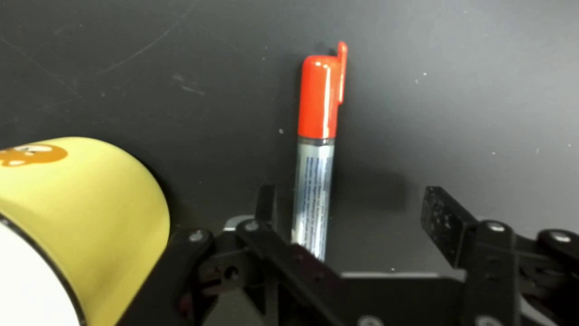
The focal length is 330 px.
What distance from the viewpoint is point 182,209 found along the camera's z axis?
18.3cm

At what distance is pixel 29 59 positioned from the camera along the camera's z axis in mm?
162

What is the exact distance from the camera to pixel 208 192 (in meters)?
0.179

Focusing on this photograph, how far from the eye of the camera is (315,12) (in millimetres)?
153

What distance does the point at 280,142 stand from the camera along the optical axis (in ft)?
0.558

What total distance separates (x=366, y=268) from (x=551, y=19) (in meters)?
0.151

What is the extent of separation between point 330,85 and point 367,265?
10.5 centimetres

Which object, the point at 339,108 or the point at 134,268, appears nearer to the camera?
the point at 134,268

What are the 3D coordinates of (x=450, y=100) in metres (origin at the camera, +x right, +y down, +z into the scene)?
(0.078, -0.031, 0.162)

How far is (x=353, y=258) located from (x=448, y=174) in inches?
2.70

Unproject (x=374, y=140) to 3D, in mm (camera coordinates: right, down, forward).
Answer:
(42, -12, 169)

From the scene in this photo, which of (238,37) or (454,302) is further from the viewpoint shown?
(238,37)

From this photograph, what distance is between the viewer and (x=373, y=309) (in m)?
0.074

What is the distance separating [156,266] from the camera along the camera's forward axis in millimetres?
97

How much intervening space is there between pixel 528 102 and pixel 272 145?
0.415 ft

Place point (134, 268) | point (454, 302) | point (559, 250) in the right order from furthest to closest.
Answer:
point (134, 268) > point (559, 250) > point (454, 302)

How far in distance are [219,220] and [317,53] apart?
102 mm

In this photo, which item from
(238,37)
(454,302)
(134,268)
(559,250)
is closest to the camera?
(454,302)

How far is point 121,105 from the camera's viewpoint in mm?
167

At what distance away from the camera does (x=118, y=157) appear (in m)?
0.159

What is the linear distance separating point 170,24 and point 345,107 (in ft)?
0.302

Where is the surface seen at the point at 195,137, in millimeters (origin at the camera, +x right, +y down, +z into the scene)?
(-49, -14, 171)

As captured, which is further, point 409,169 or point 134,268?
point 409,169
